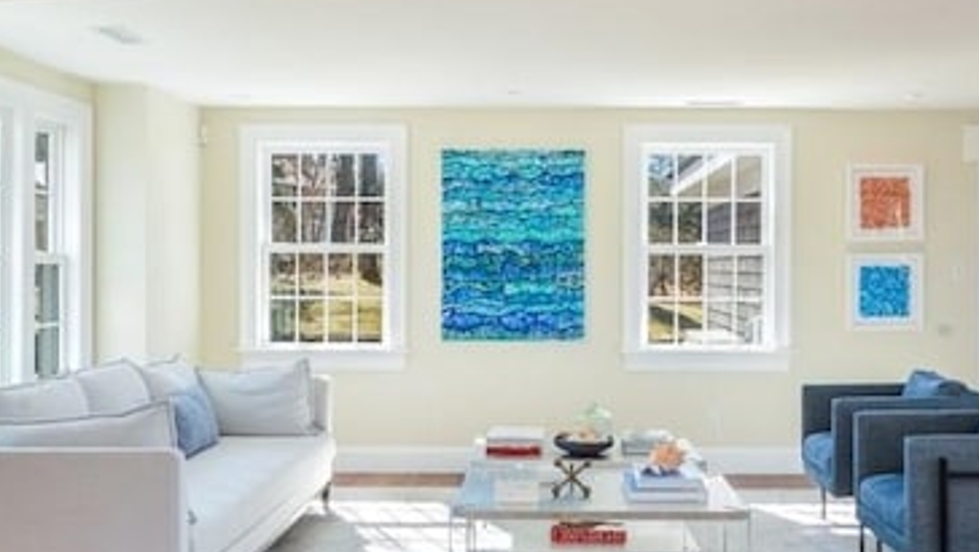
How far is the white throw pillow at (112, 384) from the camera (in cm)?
488.3
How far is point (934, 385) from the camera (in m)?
5.227
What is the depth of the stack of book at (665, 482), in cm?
410.5
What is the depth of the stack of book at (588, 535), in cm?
431.2
